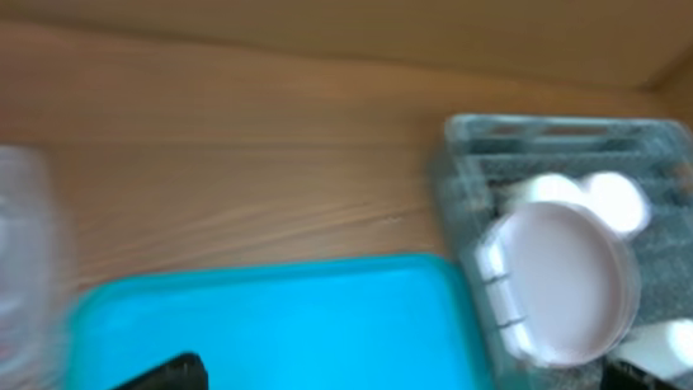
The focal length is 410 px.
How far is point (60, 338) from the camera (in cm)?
37.2
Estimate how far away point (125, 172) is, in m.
0.459
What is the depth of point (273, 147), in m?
0.540
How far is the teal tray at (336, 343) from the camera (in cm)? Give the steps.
Physical span ~ 42.8 cm
Opposite edges: (69, 361), (484, 354)
Apparent span = sqrt((484 - 69)**2 + (361 - 354)**2) = 415 px
Depth = focal length * physical span / apparent span = 410 * 42.8 / 415 = 42.3 cm
